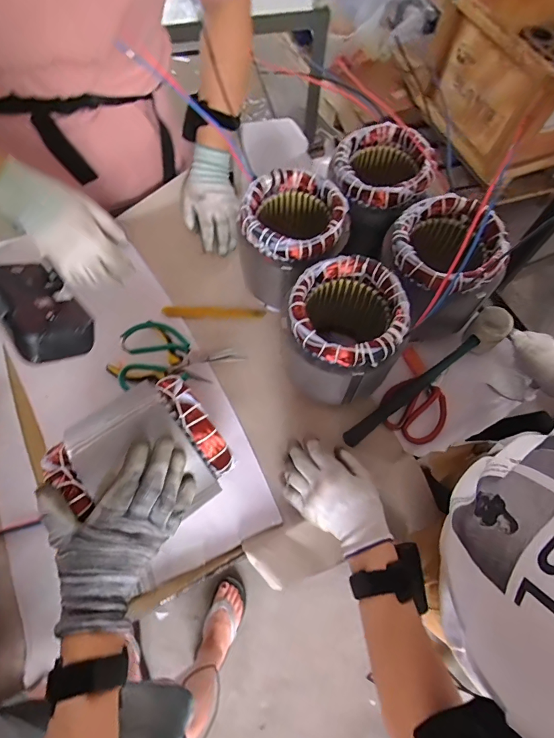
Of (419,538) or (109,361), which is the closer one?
(419,538)

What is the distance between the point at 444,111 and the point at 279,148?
169.5 cm

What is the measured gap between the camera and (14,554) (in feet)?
1.60

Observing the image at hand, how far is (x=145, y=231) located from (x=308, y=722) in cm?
135.4

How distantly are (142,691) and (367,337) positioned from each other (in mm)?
622

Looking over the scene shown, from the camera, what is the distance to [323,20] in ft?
3.54

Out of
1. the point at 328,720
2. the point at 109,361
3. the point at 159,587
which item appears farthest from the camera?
the point at 328,720

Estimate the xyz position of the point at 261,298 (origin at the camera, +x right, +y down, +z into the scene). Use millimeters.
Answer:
(-25, -114, 621)

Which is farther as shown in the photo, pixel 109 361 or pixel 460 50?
pixel 460 50

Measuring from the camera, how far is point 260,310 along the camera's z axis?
641 millimetres

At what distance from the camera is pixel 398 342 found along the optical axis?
43.1 centimetres

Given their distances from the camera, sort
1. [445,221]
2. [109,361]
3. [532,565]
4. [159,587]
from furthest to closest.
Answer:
[109,361]
[445,221]
[159,587]
[532,565]

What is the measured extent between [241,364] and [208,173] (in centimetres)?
36.7

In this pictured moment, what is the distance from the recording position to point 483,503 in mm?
281

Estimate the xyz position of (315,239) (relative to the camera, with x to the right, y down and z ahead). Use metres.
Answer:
(0.049, -0.165, 0.493)

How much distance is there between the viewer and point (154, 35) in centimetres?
55.5

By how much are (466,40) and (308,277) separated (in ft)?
7.16

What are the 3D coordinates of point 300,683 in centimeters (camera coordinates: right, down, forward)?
(6.8, 91.9, 112.9)

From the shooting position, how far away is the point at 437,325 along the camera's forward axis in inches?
23.35

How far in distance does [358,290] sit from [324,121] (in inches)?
93.77

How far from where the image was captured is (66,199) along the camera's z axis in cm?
47.5

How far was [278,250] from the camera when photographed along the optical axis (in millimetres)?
495

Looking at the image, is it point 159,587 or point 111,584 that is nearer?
point 111,584
